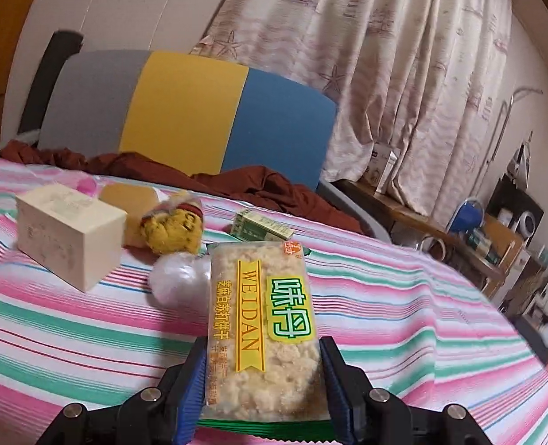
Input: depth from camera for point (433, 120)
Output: 1.149 meters, roughly.
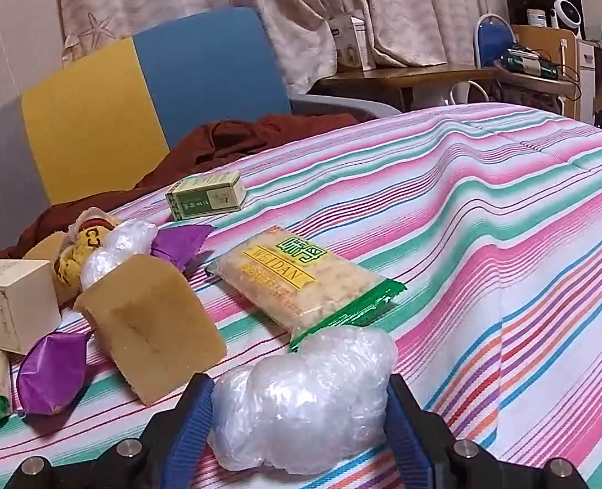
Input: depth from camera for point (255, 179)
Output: 0.371 meters, roughly.
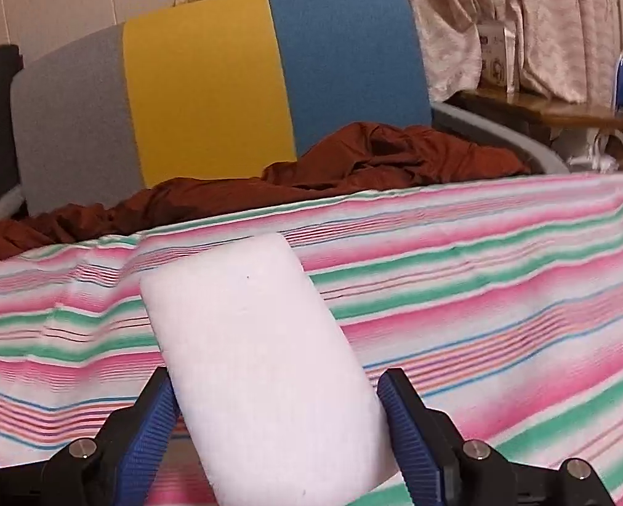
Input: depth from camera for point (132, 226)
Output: 0.413 meters, roughly.
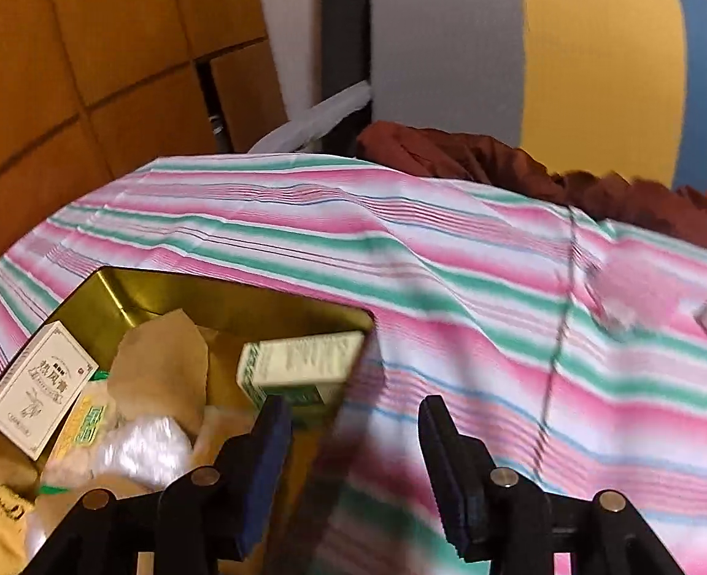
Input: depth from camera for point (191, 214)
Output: 0.426 meters, roughly.
